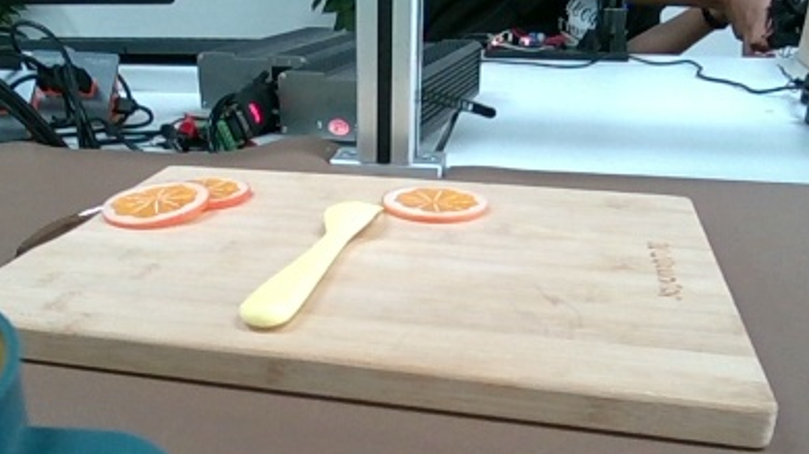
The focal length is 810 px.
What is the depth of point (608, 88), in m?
0.92
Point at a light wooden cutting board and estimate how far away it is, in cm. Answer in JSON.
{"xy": [579, 309], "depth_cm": 33.0}
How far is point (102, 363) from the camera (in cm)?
31.7
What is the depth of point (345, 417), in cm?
28.9
